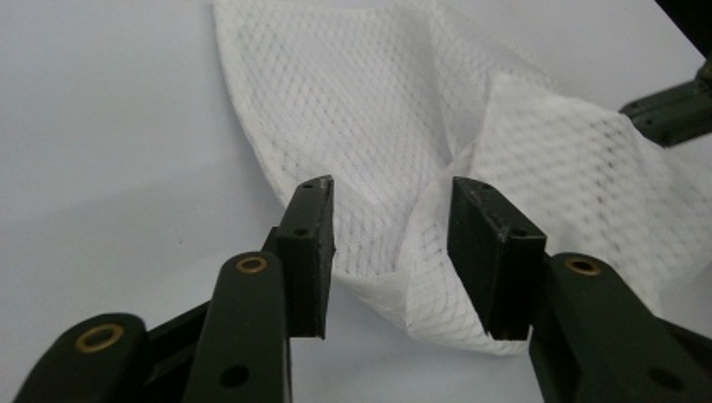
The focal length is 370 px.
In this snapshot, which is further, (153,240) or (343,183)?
(343,183)

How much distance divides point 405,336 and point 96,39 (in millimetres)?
204

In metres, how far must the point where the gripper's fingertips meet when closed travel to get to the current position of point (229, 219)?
0.085

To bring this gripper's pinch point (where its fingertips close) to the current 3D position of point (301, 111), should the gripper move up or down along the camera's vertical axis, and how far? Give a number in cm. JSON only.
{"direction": "up", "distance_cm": 5.1}

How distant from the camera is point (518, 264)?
0.255 ft

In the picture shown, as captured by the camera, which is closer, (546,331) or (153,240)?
(546,331)

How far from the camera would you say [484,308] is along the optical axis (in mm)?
84

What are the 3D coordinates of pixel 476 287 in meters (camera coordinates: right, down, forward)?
(0.029, 0.021, 0.089)

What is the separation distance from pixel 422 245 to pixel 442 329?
40mm

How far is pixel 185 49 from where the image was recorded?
0.187 meters

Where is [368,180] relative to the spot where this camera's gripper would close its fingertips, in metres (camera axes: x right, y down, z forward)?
(-0.003, -0.013, 0.085)

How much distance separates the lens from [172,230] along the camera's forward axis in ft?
0.501

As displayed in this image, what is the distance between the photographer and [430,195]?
195mm

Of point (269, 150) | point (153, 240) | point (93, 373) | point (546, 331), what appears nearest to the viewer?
point (93, 373)

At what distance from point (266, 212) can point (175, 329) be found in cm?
10.5

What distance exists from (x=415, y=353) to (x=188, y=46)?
19.2 centimetres

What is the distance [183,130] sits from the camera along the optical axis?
17.1 centimetres

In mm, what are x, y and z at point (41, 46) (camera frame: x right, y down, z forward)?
(-141, -70, 162)

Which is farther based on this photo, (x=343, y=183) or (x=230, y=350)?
(x=343, y=183)

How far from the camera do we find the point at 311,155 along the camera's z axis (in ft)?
0.625

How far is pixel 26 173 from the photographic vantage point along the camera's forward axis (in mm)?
141

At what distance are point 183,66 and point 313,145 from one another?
0.076 m

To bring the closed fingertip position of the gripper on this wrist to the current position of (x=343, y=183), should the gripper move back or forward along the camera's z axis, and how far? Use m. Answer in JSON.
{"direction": "forward", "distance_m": 0.078}

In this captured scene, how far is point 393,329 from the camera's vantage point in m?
0.171

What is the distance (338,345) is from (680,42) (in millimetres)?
520

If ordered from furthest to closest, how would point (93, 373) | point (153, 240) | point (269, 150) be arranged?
1. point (269, 150)
2. point (153, 240)
3. point (93, 373)

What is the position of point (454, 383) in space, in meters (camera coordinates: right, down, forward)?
(0.047, 0.087, 0.173)
